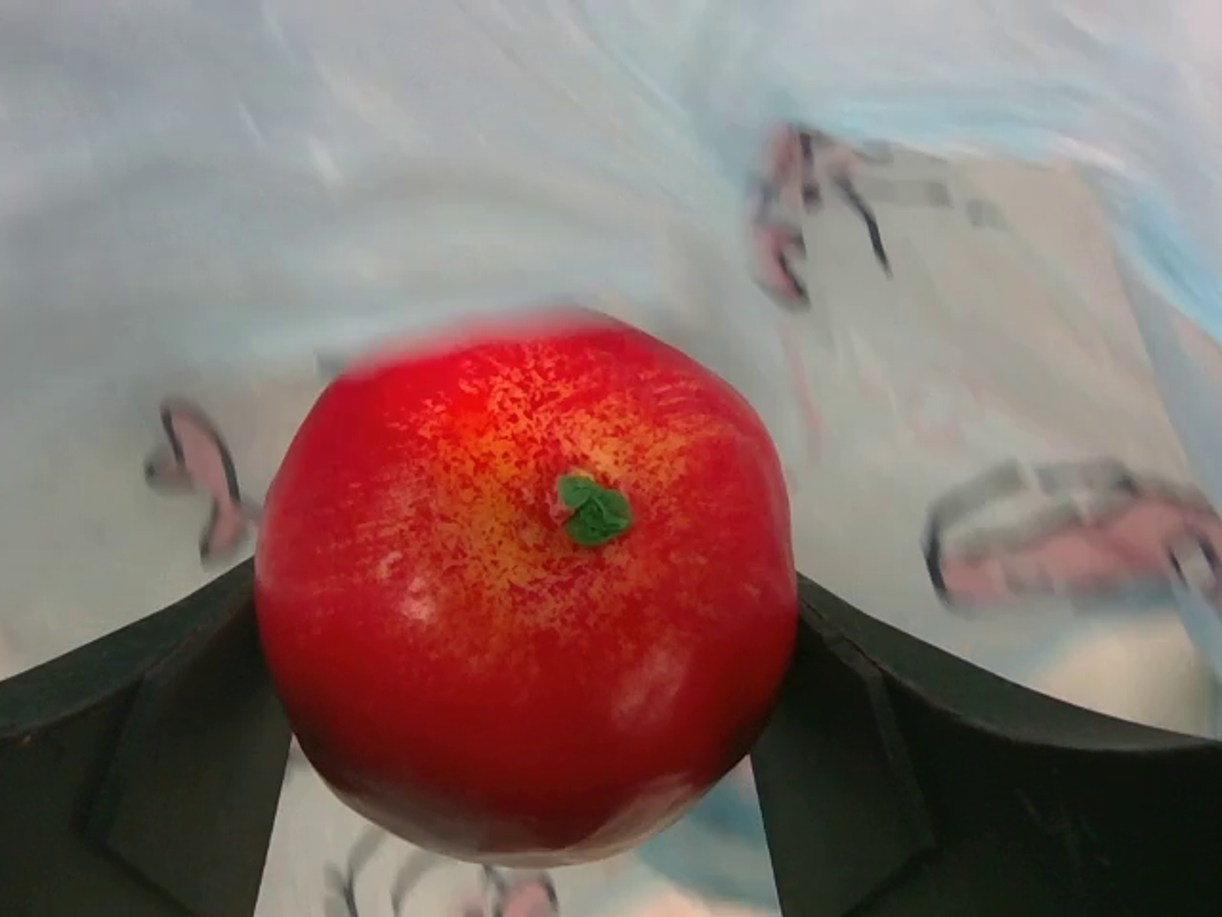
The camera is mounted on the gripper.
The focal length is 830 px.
Determine the physical width of the red apple.
1) 6.7 centimeters
2) 3.9 centimeters
Answer: 1
